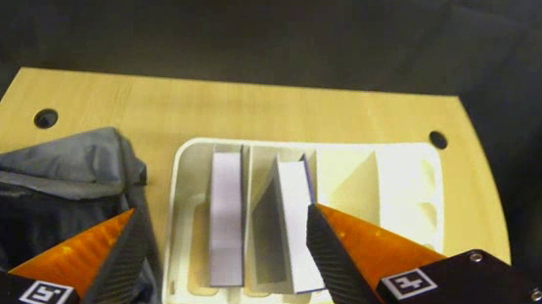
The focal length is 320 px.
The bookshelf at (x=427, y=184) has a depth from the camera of 39.3cm.
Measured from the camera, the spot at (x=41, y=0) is 35.3cm away.
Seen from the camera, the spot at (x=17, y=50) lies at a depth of 47.1cm.
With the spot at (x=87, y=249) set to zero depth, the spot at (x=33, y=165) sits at 32.1cm.
